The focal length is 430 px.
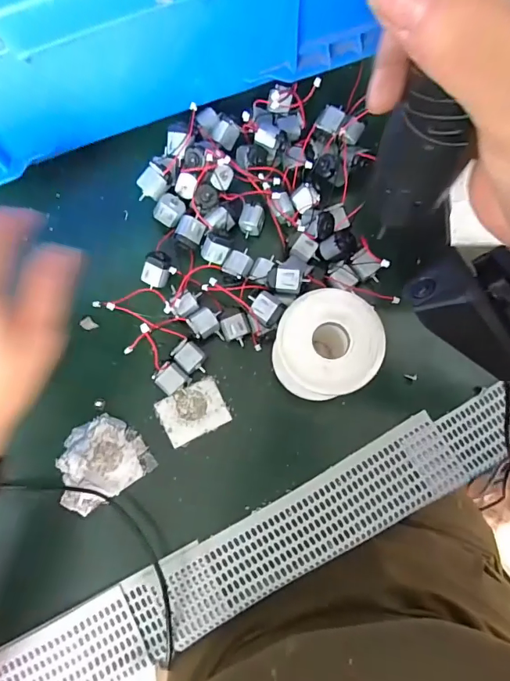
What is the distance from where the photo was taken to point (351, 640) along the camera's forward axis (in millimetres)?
214

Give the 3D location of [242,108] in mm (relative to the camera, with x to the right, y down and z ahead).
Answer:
(-10, -184, 345)

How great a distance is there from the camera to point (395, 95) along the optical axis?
144 millimetres

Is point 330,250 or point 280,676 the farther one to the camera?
point 330,250

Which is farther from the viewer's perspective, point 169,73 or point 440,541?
point 440,541

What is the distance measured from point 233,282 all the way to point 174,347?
63mm

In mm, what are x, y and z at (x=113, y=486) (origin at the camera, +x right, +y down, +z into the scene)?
(-99, 101, 303)

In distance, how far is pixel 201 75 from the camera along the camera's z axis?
0.312 meters

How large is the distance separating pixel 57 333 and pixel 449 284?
0.655 ft

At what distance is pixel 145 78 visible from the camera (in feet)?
0.995

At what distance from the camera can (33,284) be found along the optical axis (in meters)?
0.230

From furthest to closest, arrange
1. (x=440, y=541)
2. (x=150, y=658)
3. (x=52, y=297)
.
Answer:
(x=440, y=541) → (x=150, y=658) → (x=52, y=297)

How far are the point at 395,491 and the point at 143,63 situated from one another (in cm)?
34.0

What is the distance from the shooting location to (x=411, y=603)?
0.314 metres

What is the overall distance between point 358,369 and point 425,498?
115 mm

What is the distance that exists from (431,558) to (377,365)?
201 mm

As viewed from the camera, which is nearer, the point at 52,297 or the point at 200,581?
the point at 52,297

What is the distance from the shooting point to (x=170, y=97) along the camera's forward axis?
317 mm

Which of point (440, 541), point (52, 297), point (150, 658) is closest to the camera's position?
point (52, 297)

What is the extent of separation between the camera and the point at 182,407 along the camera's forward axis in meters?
0.314

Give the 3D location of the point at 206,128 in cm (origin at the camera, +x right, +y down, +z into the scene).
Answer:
(-3.7, -16.3, 33.4)

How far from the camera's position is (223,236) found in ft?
1.021

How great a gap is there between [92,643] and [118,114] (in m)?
0.362
